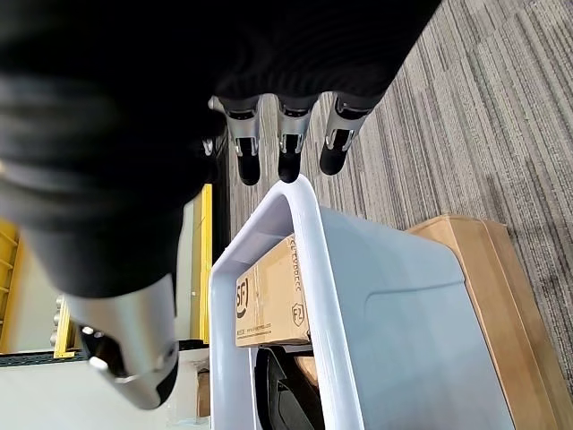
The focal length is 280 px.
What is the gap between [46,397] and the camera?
1261 mm

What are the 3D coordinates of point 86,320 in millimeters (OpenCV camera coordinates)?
(-43, 21, 66)

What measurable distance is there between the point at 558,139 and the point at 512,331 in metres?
0.296

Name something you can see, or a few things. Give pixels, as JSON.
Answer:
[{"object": "cardboard box", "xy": [269, 300]}, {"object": "plastic box", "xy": [304, 233]}]

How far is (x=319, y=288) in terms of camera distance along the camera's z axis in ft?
0.762

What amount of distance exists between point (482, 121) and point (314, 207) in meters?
0.461

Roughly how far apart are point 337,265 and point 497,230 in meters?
0.344

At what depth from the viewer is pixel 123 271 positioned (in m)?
0.061

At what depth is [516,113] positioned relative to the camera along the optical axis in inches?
18.44

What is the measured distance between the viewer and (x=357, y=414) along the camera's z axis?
8.01 inches

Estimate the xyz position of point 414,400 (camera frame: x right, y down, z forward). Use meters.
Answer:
(0.134, 0.162, 0.268)

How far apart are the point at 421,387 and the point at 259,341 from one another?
0.713 ft

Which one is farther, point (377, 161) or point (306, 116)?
point (377, 161)

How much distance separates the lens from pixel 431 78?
0.602 metres

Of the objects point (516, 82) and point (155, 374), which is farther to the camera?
point (516, 82)

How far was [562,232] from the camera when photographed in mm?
411

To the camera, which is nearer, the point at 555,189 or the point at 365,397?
the point at 365,397

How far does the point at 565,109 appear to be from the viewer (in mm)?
414
